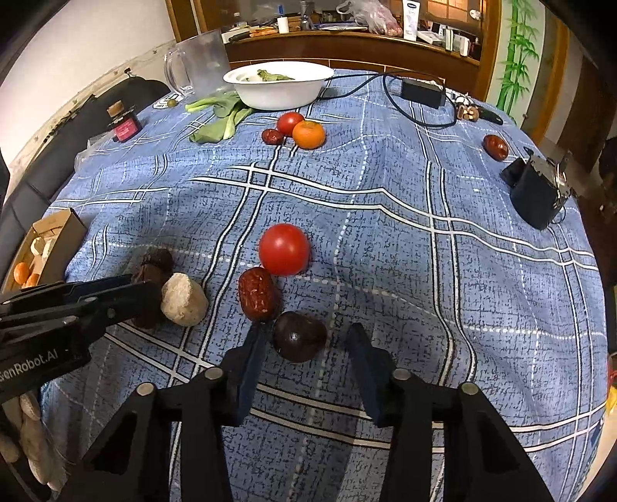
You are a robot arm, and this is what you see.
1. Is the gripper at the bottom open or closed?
The gripper is open.
2. Can you tell how far pixel [454, 361] is from the camera?
0.100 m.
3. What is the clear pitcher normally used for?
It is used for holding and pouring drinks.
4. what is distance of pixel [260, 444] to the camera
0.097 m.
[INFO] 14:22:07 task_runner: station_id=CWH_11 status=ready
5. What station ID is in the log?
CWH_11
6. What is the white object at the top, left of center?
Bowl
